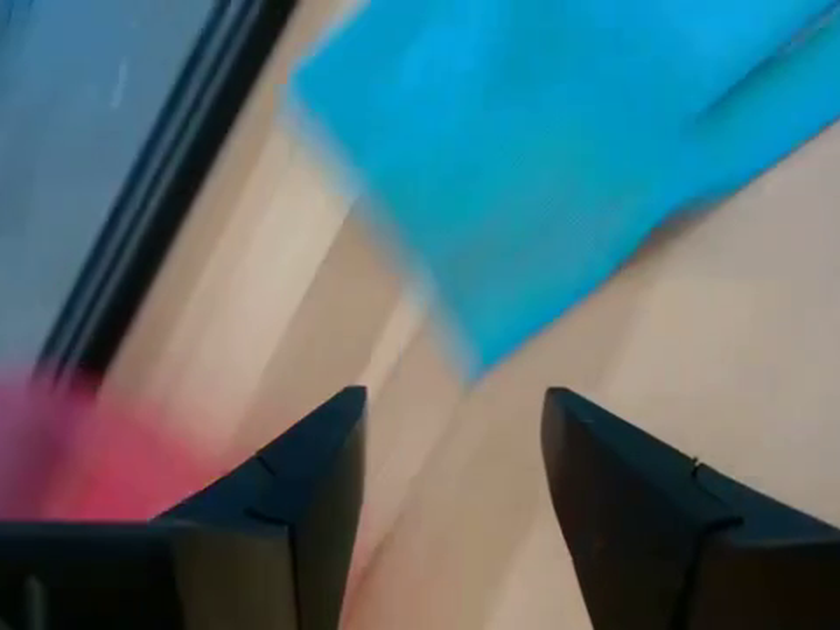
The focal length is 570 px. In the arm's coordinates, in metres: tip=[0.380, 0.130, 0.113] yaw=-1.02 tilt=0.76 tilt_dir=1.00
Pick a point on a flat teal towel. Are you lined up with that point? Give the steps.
Flat teal towel: pixel (574, 158)
Going straight down, the gripper lands at: (551, 462)
Offset right in the picture: about 0.021 m
Offset up in the picture: about 0.116 m
Picture right, in the arm's axes = (cos(yaw), sin(yaw)) = (cos(-1.02), sin(-1.02)) = (0.523, -0.852)
Picture up, in the arm's axes = (-sin(yaw), cos(yaw)) = (0.852, 0.523)
Move = offset right * picture right + offset up * picture up = 0.021 * (0.523, -0.852) + 0.116 * (0.852, 0.523) = (0.110, 0.043) m
New position = tip + move = (0.380, 0.130) + (0.110, 0.043) = (0.490, 0.173) m
Distance to move = sqrt(0.110^2 + 0.043^2) = 0.118 m
Lined up (within 0.02 m)? 0.118 >= 0.02, so no
